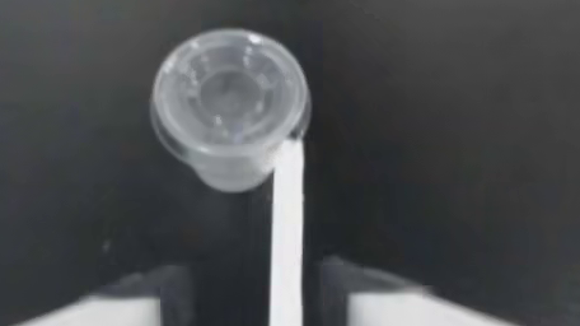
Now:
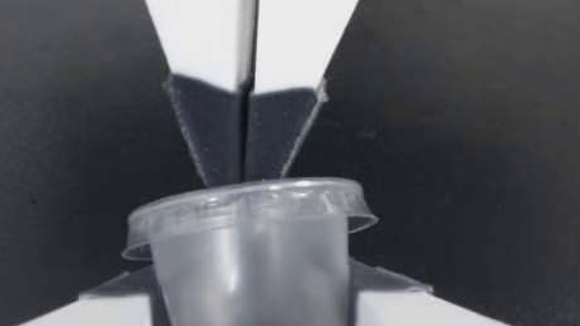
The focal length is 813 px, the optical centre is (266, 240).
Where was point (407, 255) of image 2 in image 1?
[329, 126]
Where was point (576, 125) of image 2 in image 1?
[439, 48]
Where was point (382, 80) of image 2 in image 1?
[315, 23]
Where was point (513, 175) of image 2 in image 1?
[397, 78]
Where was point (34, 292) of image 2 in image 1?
[97, 151]
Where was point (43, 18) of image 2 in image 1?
out of view
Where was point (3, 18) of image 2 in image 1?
out of view
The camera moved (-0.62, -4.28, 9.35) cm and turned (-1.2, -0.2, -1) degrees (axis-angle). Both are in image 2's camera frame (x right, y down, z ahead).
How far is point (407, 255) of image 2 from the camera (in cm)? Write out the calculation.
Match in image 1: (329, 126)
Lens distortion: small
With the camera's turn undone = (329, 126) rotated by (1.2, 0.2, 1) degrees = (334, 110)
Disparity in y = 110 - 255 = -145 px
Pixels from centre = 110 - 240 = -130 px
Depth = (focal length × move down - pixels from centre × move ahead) / disparity = (813 × (-4.28) - (-130) × 9.35) / (-145) = (-3479.64 - (-1215.5)) / (-145) = -2264.14 / (-145) = 15.6 cm
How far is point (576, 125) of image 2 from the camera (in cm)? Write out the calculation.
Match in image 1: (439, 48)
Lens distortion: small
With the camera's turn undone = (439, 48) rotated by (1.2, 0.2, 1) degrees = (446, 33)
Disparity in x = 446 - 576 = -130 px
Pixels from centre = 446 - 266 = 180 px
Depth = (focal length × move right - pixels from centre × move ahead) / disparity = (813 × (-0.62) - 180 × 9.35) / (-130) = (-504.06 - 1683) / (-130) = -2187.06 / (-130) = 16.8 cm
